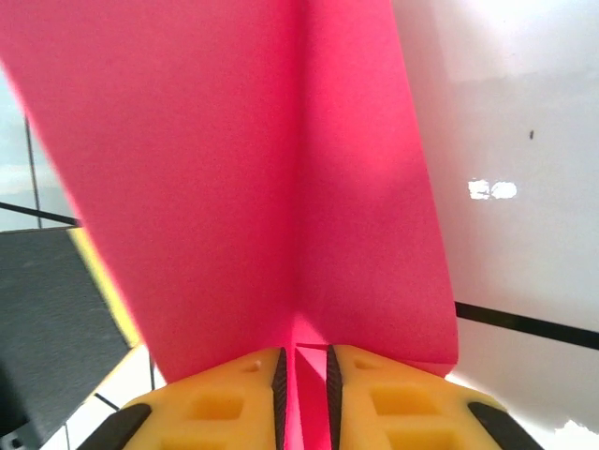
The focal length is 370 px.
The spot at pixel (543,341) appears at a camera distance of eight centimetres.
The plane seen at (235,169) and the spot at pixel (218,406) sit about five centimetres from each other.
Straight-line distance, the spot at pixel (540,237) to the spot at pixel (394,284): three centimetres.
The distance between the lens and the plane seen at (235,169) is nine centimetres.
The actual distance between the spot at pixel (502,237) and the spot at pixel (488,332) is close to two centimetres.
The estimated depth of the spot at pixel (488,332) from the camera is nine centimetres.
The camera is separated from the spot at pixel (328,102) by nine centimetres.
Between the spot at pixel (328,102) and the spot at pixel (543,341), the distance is seven centimetres.
